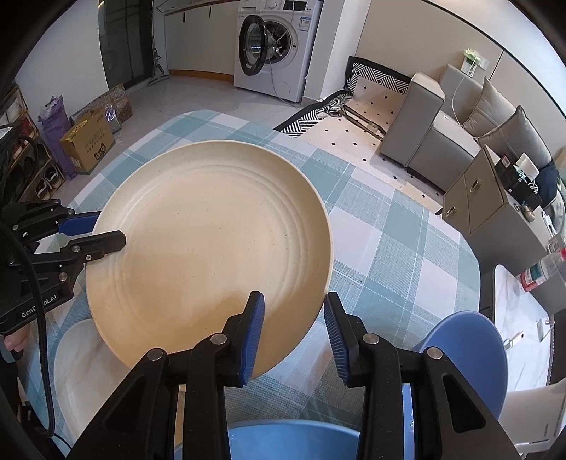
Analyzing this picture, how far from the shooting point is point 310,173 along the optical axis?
31.7 cm

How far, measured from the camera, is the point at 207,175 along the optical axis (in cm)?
17.8

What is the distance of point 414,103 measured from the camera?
0.761 metres

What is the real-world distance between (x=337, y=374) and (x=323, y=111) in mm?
1544

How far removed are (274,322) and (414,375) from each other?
9.4 centimetres

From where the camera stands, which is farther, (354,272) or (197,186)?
(354,272)

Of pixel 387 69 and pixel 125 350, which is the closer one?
pixel 125 350

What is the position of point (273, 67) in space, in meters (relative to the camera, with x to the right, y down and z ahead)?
(-0.133, -1.233, 1.124)

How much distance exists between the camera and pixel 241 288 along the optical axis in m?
0.146

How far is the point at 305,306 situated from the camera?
13.0 centimetres

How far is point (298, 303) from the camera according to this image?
13.6 cm

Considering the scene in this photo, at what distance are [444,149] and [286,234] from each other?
1141 millimetres

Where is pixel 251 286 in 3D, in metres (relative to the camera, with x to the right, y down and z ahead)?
(-0.029, 0.029, 0.148)

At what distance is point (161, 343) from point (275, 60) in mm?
1632

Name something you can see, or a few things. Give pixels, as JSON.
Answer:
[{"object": "white plate", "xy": [85, 357]}, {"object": "blue plate", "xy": [467, 350]}]

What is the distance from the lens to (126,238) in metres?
0.143

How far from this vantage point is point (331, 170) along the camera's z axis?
1.074ft
